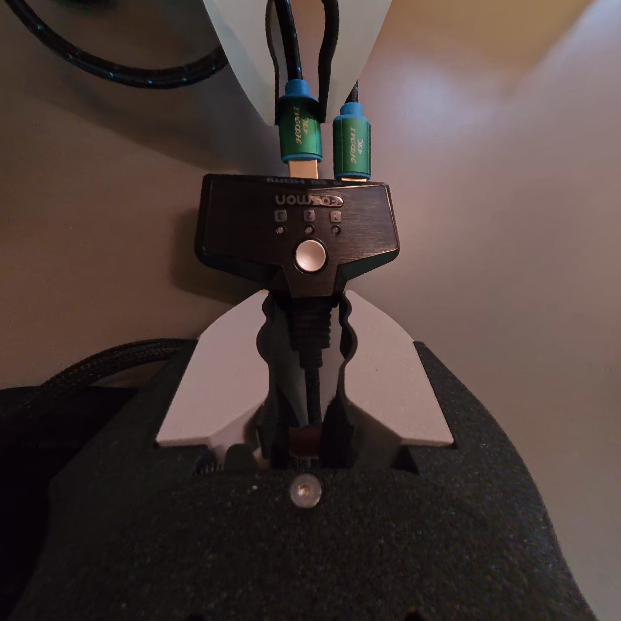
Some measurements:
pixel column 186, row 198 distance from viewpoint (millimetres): 136
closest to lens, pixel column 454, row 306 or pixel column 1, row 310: pixel column 1, row 310
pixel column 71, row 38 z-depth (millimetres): 122
